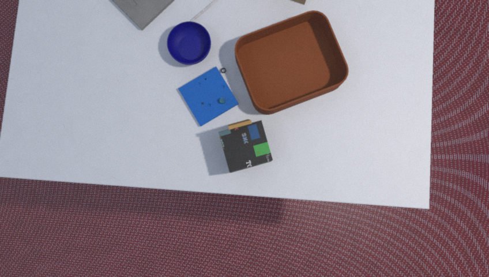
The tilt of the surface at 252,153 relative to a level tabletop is 0°.
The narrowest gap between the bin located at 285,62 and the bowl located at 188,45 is 6 cm.
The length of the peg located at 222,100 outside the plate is 1 cm.
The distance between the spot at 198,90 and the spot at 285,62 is 24 cm.
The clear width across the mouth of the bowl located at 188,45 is 11 cm.
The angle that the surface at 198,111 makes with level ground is 0°.
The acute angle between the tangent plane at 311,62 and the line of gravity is 90°.
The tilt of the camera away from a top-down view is 6°.
